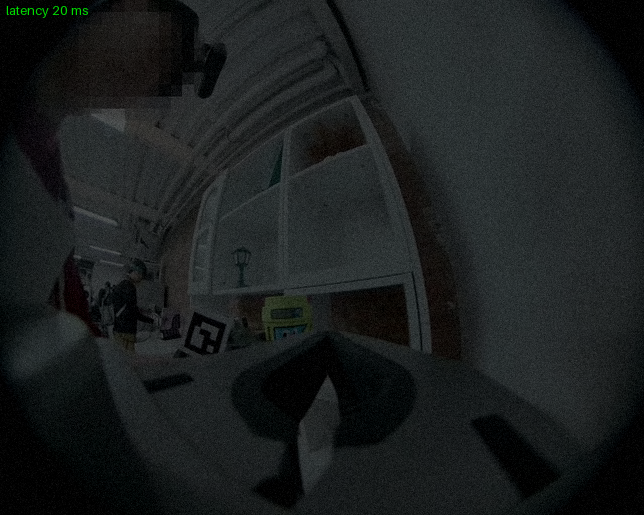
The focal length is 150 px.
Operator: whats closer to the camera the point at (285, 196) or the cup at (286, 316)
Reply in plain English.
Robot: Between the point at (285, 196) and the cup at (286, 316), the one more in the foreground is the cup at (286, 316).
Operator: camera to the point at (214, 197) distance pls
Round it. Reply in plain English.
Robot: The camera is separated from the point at (214, 197) by 70 centimetres.
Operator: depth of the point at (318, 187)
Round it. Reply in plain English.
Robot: The depth of the point at (318, 187) is 48 centimetres.
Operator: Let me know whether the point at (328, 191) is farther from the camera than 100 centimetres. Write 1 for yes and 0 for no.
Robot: 0
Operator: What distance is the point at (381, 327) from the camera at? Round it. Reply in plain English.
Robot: The range from the camera to the point at (381, 327) is 53 centimetres.
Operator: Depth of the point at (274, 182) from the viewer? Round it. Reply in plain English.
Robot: From where the picture was taken, the point at (274, 182) is about 49 centimetres away.
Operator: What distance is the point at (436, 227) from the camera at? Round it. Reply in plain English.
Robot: The image puts the point at (436, 227) at a depth of 51 centimetres.
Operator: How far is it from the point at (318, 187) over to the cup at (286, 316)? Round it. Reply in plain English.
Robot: The straight-line distance between the point at (318, 187) and the cup at (286, 316) is 42 centimetres.
